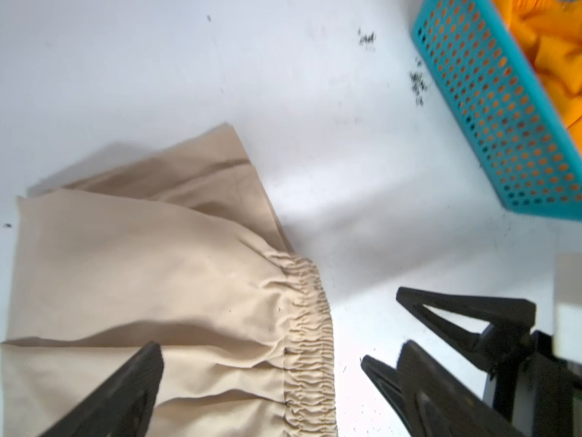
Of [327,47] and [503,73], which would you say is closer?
[503,73]

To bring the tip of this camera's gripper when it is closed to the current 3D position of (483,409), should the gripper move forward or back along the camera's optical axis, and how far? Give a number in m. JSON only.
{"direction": "back", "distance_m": 0.030}

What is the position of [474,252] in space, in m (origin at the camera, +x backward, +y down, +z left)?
(-0.329, 0.040, -0.234)

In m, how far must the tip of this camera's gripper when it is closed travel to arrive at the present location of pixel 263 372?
0.124

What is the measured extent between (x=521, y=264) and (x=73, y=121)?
0.565 m

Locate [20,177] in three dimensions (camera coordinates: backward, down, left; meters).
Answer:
(-0.231, -0.039, 0.272)

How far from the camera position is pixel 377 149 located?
318mm

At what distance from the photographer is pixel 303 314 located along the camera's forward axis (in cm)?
20.6

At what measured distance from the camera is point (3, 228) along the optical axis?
22.3cm

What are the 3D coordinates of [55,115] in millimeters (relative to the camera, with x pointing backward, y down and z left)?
(-244, -101, 250)

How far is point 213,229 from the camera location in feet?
0.661

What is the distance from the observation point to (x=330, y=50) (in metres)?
0.323

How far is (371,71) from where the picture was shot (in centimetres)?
33.2

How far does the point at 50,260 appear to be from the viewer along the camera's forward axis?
183mm

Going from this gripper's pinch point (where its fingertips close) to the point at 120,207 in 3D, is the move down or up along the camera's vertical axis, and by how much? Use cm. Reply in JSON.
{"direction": "up", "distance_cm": 5.8}

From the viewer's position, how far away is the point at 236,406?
0.626 feet

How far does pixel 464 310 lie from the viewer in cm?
17.6

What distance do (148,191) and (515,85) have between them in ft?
1.284

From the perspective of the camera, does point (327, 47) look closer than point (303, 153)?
No

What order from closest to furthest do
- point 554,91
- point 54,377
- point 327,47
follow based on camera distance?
1. point 54,377
2. point 554,91
3. point 327,47

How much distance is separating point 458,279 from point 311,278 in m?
0.219

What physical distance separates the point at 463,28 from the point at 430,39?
0.050m

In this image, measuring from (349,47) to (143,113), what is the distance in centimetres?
27.3

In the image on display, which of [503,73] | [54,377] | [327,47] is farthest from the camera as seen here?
[327,47]

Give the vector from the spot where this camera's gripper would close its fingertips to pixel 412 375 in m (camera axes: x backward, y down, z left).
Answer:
(0.015, -0.003, -0.044)

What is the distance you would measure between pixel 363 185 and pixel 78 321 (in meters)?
0.304
